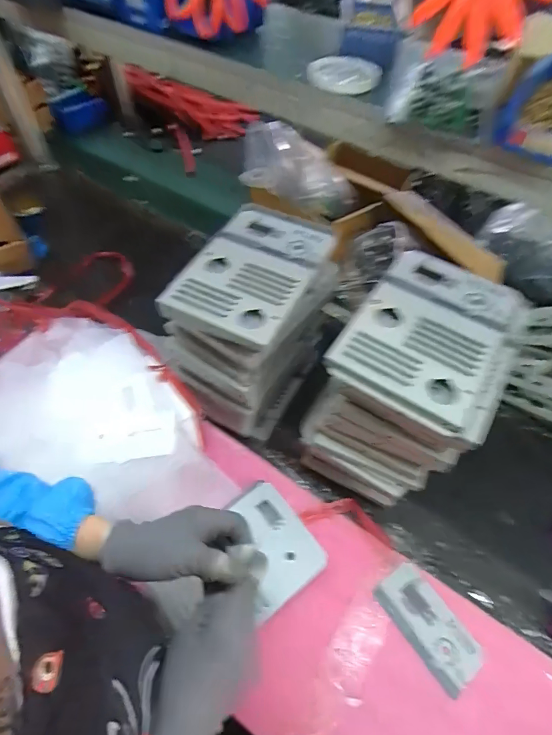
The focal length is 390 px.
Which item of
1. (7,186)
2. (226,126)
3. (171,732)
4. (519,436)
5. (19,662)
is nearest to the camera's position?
(19,662)

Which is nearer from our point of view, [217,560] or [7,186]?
[217,560]

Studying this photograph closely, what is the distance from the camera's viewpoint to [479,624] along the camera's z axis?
0.552 m

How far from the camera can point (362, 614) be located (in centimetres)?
55.0

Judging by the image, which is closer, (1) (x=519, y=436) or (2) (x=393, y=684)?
(2) (x=393, y=684)

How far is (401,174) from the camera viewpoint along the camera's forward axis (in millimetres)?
1026

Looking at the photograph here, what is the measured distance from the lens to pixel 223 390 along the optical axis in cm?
58.5

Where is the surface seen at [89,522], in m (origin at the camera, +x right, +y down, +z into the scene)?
(-0.185, 0.154, 0.391)

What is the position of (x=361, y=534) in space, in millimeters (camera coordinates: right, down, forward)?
(131, 257, 608)

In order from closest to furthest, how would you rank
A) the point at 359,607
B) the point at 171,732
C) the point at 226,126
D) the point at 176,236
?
1. the point at 171,732
2. the point at 359,607
3. the point at 176,236
4. the point at 226,126

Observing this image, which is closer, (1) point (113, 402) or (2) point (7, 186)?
(1) point (113, 402)

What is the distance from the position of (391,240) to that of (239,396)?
1.439 feet

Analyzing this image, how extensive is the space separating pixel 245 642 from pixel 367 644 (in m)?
0.270

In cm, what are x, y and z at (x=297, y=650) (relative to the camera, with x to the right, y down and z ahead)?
(2.9, 38.1, 53.0)

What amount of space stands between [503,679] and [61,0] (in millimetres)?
1504

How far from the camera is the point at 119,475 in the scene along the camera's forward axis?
1.963 ft

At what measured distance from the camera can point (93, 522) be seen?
39.2 centimetres

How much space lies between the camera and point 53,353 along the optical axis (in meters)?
0.719

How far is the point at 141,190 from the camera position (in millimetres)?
1190

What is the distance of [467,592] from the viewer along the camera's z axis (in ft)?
1.886

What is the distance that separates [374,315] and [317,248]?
15.1 centimetres

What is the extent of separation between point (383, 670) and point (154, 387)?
0.528 meters

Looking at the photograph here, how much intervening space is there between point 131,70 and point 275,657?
181.3cm
